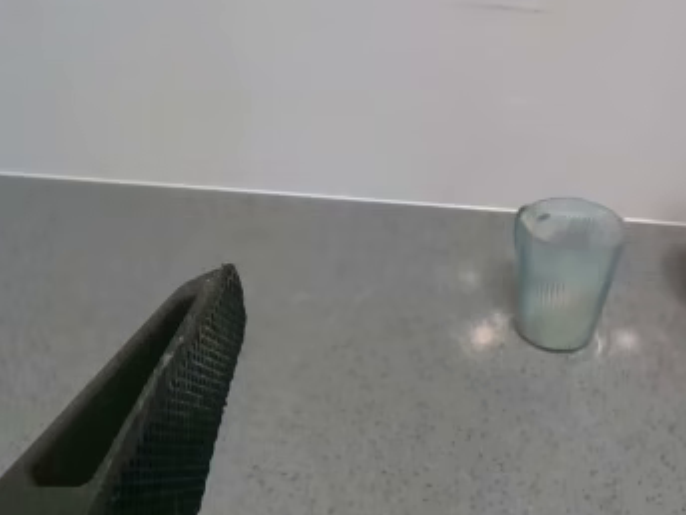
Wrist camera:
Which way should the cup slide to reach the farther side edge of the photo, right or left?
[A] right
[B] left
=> B
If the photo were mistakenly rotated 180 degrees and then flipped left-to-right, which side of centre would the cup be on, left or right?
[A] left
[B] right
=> B
